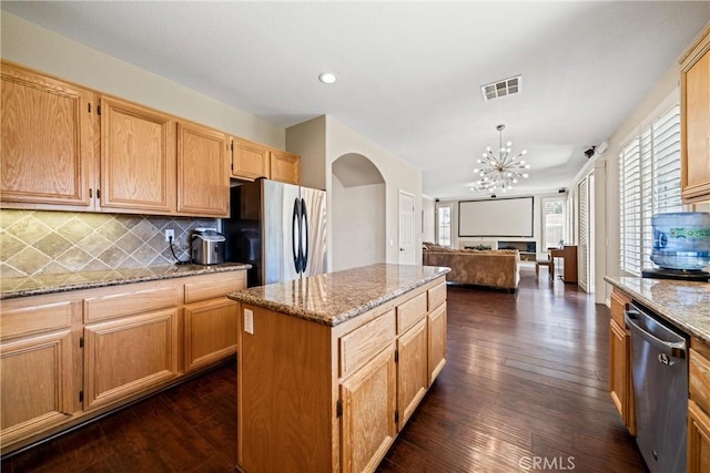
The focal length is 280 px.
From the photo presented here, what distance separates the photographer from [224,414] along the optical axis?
1882mm

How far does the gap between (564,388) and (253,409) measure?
2296mm

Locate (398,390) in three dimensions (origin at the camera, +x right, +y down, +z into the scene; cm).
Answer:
(25, 87, 157)

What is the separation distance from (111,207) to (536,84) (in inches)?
155

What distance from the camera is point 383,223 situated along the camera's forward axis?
4.84 m

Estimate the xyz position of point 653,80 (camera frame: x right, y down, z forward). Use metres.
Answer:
(2.94, -1.54, 2.73)

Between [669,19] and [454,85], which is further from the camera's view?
[454,85]

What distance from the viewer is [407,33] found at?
2.06m

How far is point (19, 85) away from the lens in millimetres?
1708

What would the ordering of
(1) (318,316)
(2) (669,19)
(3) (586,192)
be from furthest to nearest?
1. (3) (586,192)
2. (2) (669,19)
3. (1) (318,316)

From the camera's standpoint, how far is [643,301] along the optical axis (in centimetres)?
131

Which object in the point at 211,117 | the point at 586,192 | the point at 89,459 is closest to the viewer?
the point at 89,459

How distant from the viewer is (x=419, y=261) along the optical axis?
6125 millimetres

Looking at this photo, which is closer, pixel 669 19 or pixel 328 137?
pixel 669 19

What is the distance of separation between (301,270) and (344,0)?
2293 millimetres

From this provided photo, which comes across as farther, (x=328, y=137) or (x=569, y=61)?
(x=328, y=137)

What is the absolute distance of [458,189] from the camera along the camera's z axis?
962 cm

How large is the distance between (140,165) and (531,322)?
15.2ft

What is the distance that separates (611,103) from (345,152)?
3192 mm

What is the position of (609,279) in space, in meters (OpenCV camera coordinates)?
(1.68, 0.29, 1.83)

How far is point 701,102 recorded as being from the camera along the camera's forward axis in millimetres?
1537

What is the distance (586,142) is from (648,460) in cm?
483

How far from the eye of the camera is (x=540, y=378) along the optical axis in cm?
230
